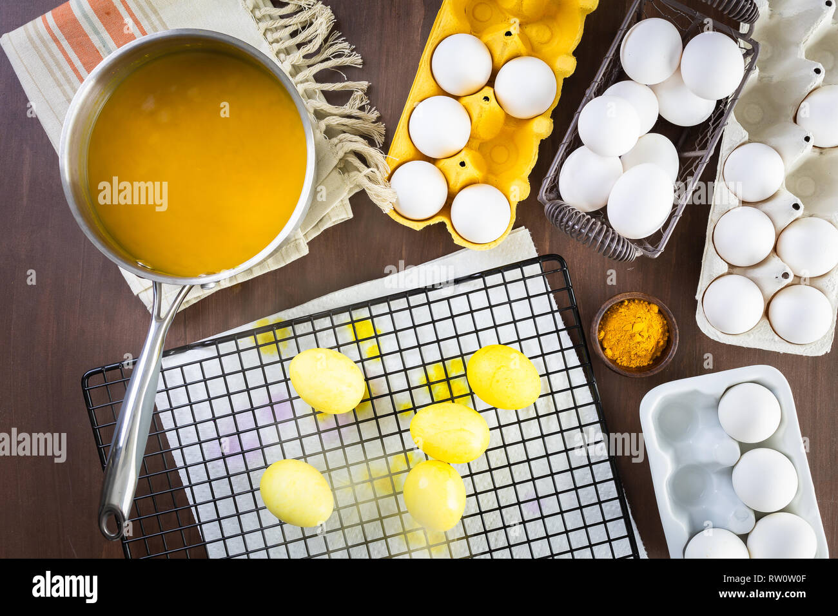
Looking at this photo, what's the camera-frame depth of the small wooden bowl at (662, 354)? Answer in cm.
The depth is 61.6 cm.
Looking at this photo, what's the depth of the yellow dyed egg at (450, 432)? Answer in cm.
The depth is 54.7 cm.
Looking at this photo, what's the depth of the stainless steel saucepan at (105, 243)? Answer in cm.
The depth is 48.4 cm.
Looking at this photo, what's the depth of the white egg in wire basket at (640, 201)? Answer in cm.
The depth is 55.1 cm.
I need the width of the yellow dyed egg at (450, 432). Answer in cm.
4.2 cm, roughly.
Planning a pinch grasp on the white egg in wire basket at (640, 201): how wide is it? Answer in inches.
About 1.7 in.
